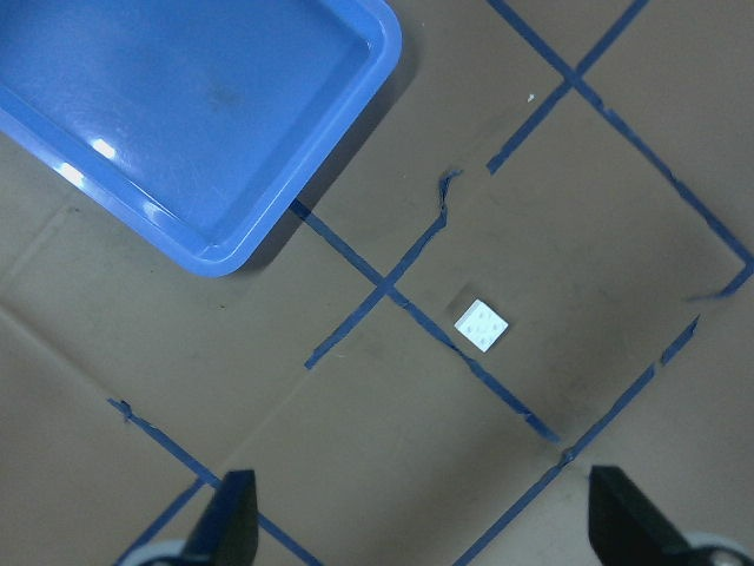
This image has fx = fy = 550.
1. Is the white block leftward or rightward of the gripper?
right
2. How far away along the pointing direction is the white block from the gripper fingertips?
~0.314 metres
